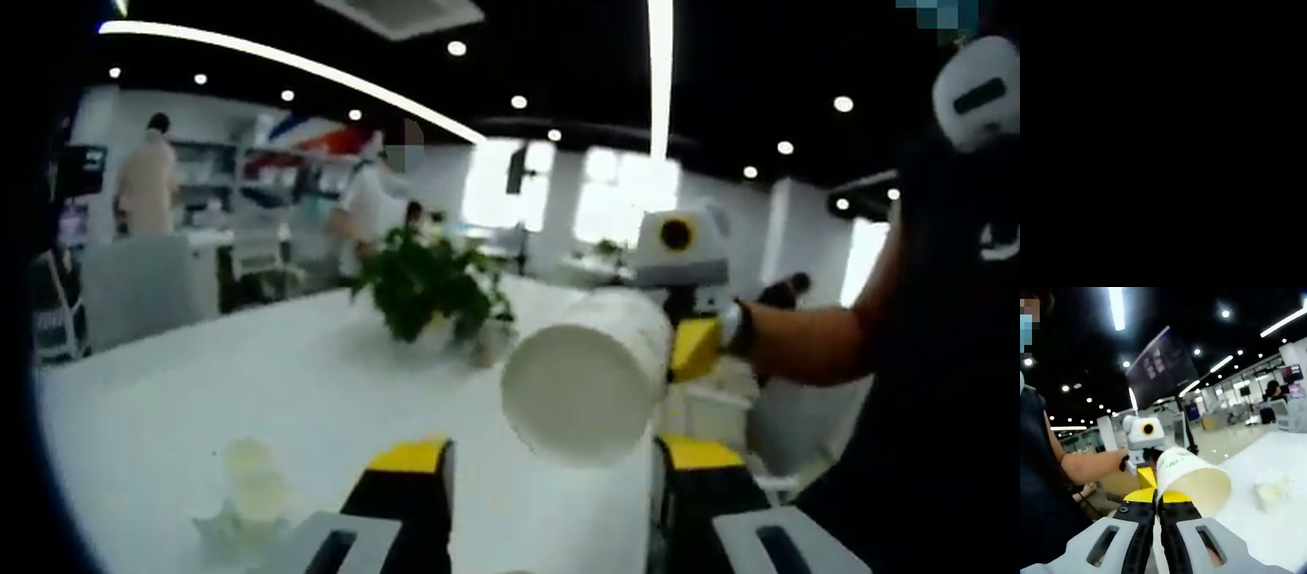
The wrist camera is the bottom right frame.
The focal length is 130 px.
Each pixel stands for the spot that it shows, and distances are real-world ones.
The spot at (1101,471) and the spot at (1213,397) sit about 6292 mm from each other.
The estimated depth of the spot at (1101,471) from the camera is 323 mm.
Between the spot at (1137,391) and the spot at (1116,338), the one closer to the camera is the spot at (1137,391).
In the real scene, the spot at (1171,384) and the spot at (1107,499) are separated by 1144 mm, point to point.
